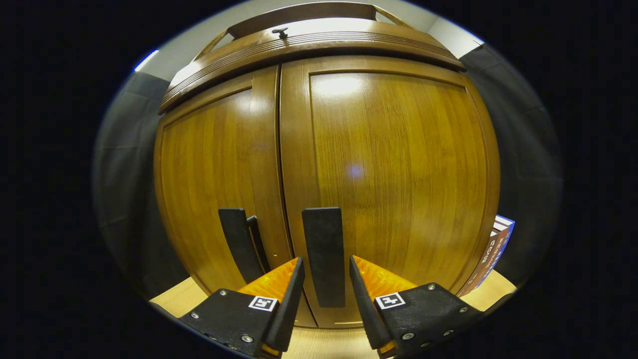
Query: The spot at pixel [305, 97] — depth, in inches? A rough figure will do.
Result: 6
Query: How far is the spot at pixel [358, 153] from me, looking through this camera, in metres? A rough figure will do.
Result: 0.14
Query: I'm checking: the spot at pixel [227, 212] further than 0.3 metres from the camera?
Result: No.
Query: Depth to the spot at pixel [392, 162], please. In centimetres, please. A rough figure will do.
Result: 14
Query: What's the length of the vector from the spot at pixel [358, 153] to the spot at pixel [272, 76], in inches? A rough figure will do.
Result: 6
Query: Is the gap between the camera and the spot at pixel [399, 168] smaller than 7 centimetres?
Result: No.
